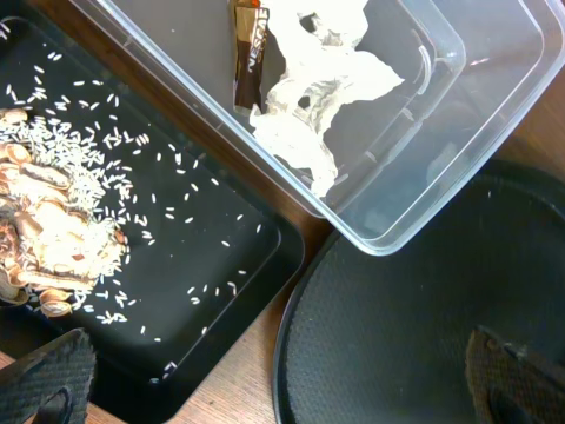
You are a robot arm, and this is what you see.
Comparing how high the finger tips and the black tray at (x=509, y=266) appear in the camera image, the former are lower.
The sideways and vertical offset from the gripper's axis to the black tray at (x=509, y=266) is 217mm to the right and 136mm down.
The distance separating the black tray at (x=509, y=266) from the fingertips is 350mm.
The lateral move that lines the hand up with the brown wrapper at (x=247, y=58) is 24mm to the left.
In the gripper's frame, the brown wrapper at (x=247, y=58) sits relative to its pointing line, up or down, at 53mm up.
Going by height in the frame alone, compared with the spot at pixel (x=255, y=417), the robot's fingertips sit higher.
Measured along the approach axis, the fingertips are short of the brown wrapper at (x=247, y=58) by 200mm.
